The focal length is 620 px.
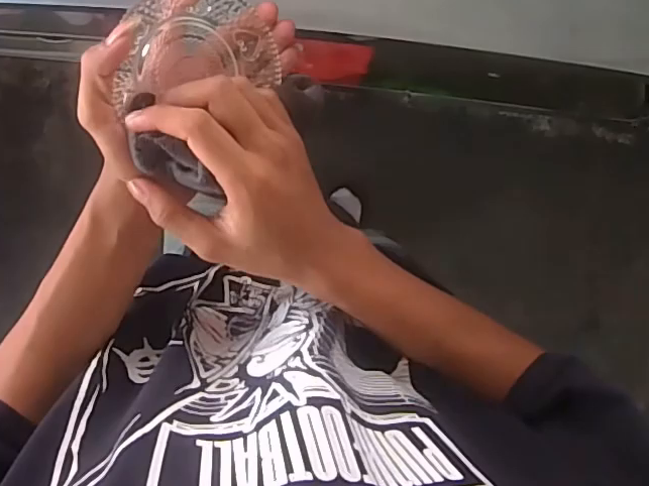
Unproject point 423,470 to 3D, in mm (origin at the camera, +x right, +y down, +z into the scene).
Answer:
(51, 111, 285)

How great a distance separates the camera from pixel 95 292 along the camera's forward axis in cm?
37.4

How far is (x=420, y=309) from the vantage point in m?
0.396

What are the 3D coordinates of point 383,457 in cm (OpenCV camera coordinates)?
(3.1, 10.5, 28.7)

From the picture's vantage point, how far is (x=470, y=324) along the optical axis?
1.344 ft

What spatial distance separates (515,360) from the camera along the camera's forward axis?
1.382ft

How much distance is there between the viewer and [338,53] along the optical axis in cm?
127.6

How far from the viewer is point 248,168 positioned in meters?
0.323

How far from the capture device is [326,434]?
286 millimetres

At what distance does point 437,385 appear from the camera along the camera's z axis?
407mm

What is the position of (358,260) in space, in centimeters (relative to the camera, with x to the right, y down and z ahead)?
(2.1, 1.1, 38.7)

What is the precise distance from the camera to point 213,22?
1.236 ft
